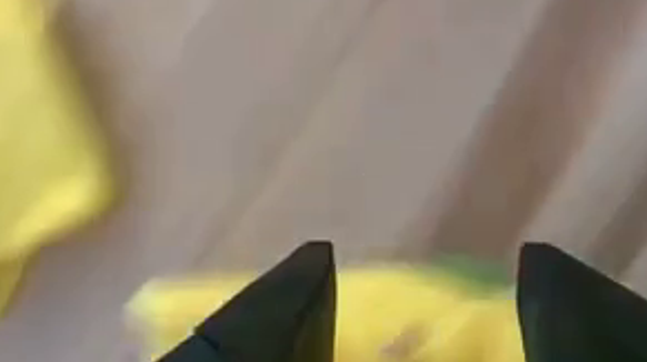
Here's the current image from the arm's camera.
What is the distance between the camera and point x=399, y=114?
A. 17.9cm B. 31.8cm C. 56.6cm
B. 31.8cm

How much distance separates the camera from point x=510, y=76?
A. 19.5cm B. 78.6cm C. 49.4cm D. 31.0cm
D. 31.0cm

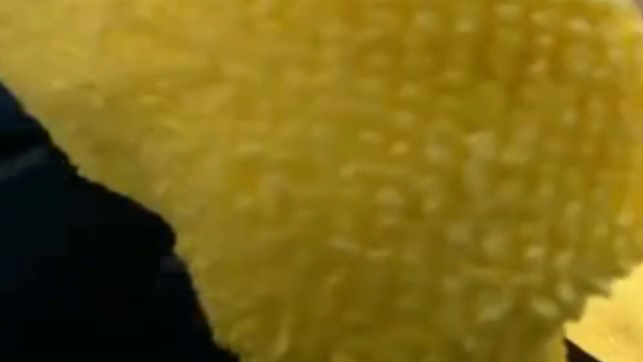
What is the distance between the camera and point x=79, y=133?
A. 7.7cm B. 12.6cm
A. 7.7cm

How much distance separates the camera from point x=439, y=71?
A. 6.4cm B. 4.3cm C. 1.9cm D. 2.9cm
A. 6.4cm

